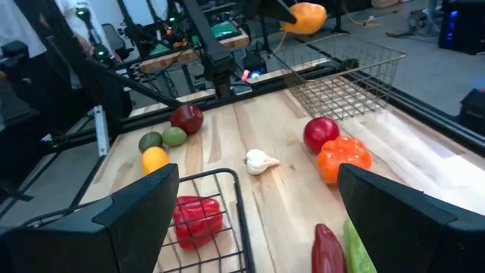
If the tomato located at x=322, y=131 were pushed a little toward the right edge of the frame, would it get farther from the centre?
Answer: Yes.
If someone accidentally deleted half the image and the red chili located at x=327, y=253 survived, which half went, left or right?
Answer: Left.
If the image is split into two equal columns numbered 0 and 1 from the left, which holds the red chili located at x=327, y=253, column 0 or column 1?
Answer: Column 1.
